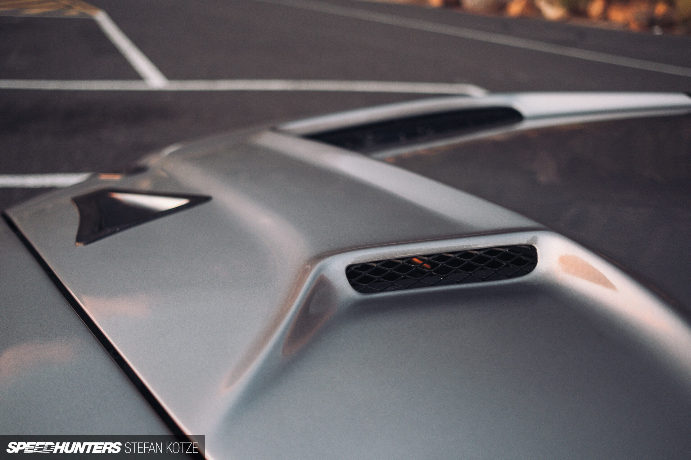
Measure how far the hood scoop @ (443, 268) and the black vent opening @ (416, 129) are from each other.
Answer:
596 mm
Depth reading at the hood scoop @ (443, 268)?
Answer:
811 mm
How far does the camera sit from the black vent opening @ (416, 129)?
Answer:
1356 mm
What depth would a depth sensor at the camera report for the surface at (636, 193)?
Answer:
962 mm
